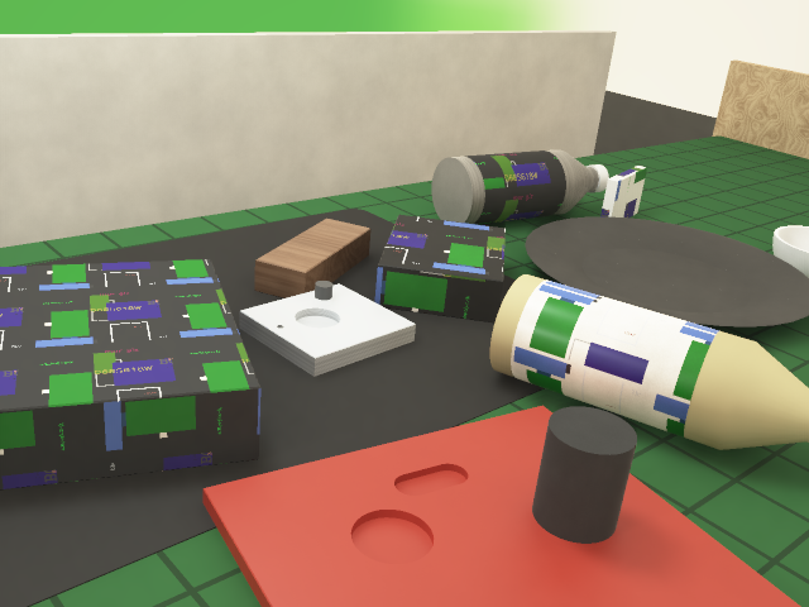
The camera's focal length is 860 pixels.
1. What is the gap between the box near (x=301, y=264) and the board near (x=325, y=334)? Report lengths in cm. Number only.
0.8
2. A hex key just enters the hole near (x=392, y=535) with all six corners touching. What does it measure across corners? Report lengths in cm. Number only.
3.9
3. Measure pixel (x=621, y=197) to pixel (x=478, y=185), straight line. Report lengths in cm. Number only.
17.3
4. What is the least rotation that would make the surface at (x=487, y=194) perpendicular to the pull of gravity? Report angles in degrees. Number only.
78
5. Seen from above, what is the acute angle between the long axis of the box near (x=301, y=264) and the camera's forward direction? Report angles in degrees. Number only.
19
